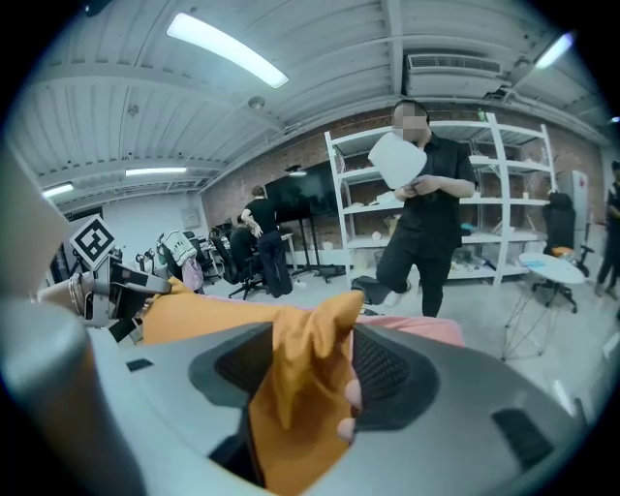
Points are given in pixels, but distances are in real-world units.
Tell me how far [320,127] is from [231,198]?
8.797 ft

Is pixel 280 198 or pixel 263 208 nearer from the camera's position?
pixel 263 208

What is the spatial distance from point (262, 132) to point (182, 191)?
10.980 ft

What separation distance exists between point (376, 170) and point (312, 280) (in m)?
1.767

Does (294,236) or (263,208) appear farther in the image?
(294,236)

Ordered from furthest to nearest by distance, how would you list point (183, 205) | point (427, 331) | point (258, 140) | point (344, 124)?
1. point (183, 205)
2. point (258, 140)
3. point (344, 124)
4. point (427, 331)

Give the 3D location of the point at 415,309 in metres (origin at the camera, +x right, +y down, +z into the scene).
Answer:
(1.034, 0.586, 1.232)

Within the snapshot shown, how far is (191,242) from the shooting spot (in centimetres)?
275.3

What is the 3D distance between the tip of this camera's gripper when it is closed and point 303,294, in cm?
192.8

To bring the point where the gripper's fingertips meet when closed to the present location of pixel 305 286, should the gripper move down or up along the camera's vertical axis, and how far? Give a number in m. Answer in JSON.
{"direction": "down", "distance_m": 0.476}

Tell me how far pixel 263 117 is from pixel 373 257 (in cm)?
268.1

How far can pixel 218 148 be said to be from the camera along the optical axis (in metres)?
2.435

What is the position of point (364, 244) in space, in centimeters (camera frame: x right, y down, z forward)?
(63.1, -7.6, 168.7)

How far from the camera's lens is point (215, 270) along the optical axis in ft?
11.197

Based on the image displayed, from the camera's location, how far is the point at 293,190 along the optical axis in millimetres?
2112

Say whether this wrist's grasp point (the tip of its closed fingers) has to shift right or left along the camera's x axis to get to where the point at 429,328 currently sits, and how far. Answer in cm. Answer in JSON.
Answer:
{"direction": "right", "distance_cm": 17.0}

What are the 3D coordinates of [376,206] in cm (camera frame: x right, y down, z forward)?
(72.5, -49.7, 152.9)

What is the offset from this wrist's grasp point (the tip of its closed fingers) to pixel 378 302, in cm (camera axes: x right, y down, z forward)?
(71.4, 49.8, 132.6)

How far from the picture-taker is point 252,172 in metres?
2.863

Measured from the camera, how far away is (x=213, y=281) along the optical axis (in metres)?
2.970

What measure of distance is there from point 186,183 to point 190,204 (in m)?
0.745

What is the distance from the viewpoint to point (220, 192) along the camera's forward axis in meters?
3.522

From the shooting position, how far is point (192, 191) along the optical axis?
379.8 cm

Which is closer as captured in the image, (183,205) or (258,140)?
(258,140)

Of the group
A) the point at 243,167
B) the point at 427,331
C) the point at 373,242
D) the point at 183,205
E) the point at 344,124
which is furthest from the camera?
the point at 183,205

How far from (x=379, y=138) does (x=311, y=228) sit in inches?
60.78

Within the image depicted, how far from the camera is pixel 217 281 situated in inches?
116.56
